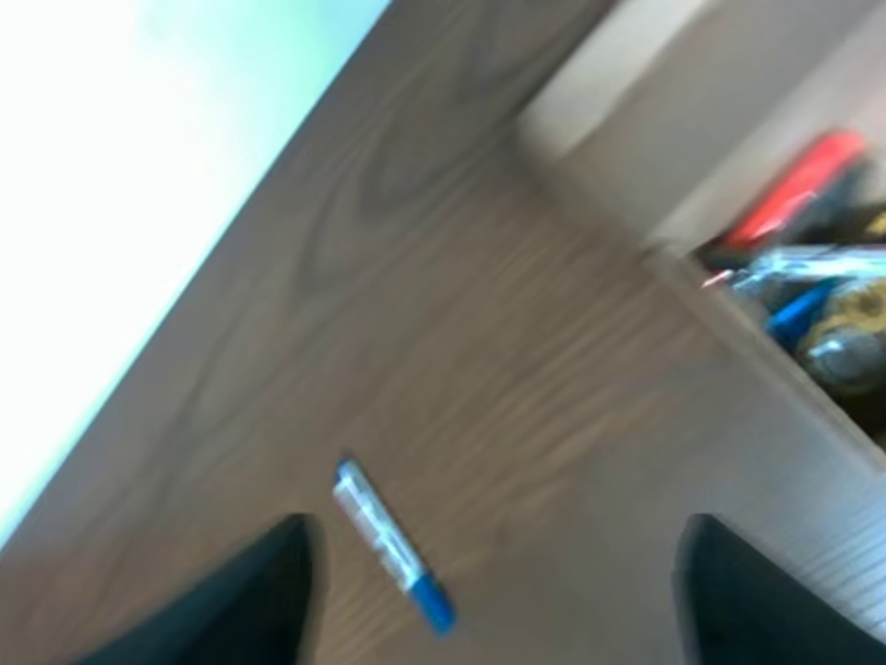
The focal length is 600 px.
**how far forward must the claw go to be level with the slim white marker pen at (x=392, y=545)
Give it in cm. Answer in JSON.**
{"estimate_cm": 25}

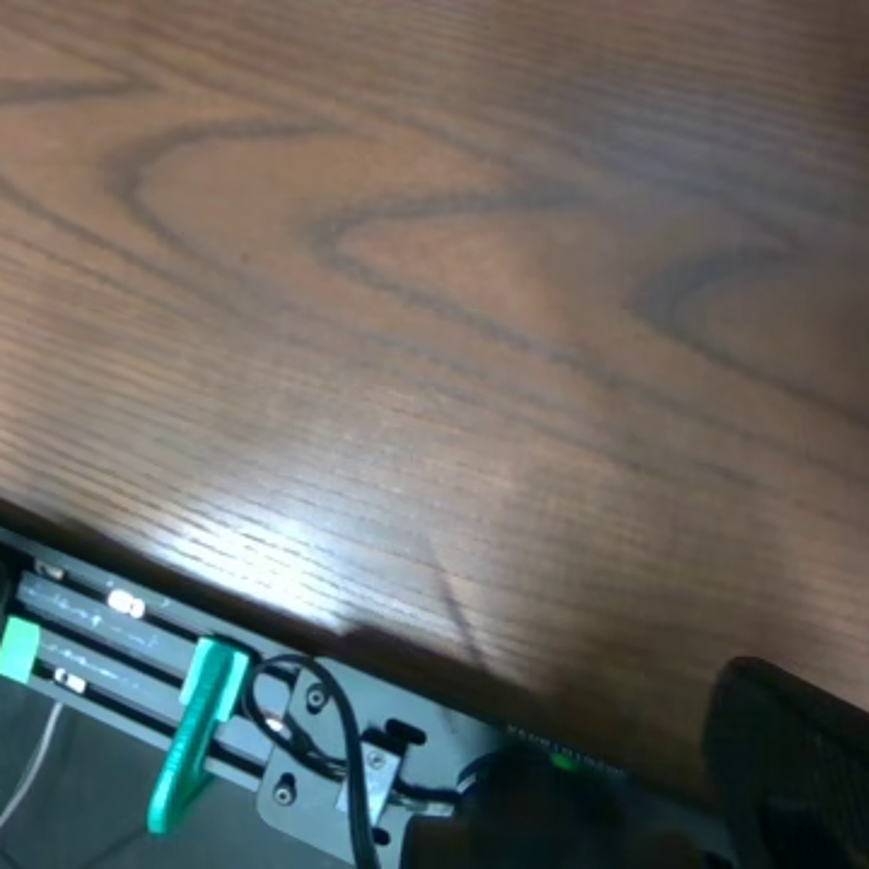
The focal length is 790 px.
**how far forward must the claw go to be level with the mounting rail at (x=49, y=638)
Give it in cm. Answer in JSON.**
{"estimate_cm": 19}

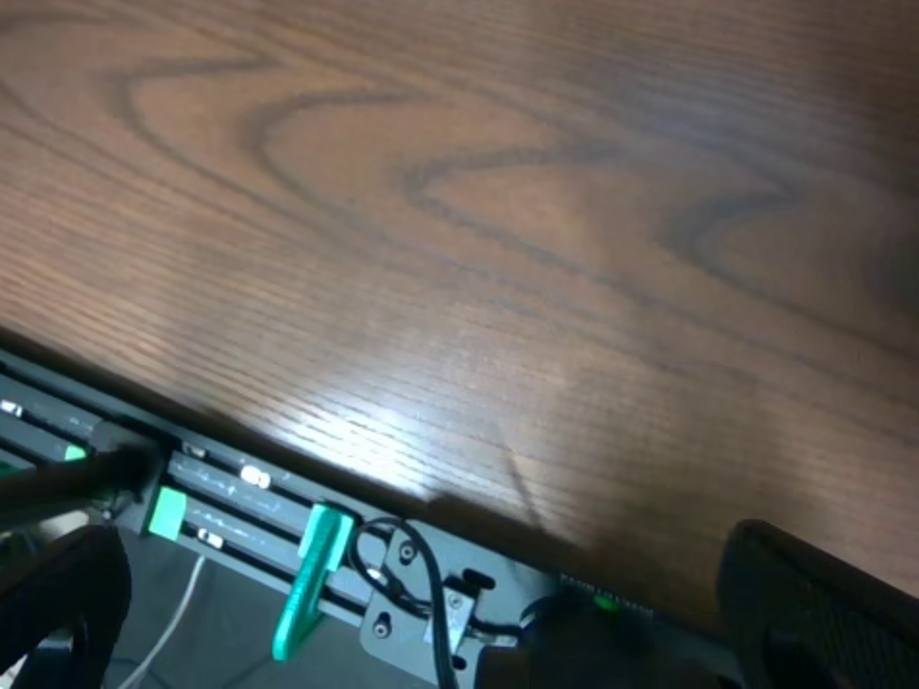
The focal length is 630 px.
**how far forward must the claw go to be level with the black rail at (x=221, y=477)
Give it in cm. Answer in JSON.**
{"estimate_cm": 19}

